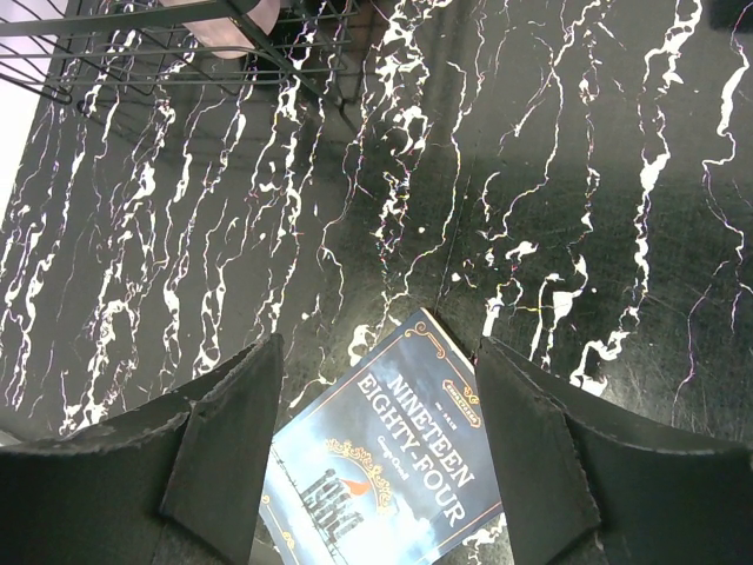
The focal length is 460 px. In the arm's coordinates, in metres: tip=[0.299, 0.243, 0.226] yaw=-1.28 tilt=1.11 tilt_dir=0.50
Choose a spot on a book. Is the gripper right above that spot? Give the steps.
Book: pixel (380, 476)
Where the gripper would land: (490, 366)
Gap right in the image: about -0.081 m
Gap up in the image: about -0.079 m
Image right, in the arm's axes = (cos(yaw), sin(yaw)) = (cos(-1.28), sin(-1.28)) = (0.287, -0.958)
Image up, in the arm's axes = (-sin(yaw), cos(yaw)) = (0.958, 0.287)
Move = gap right * image right + gap up * image up = -0.081 * (0.287, -0.958) + (-0.079) * (0.958, 0.287) = (-0.099, 0.055) m
New position = tip + move = (0.299, 0.243) + (-0.099, 0.055) = (0.200, 0.298) m
Distance to move = sqrt((-0.099)^2 + 0.055^2) = 0.113 m
Lined up (within 0.02 m)? 0.113 >= 0.02, so no
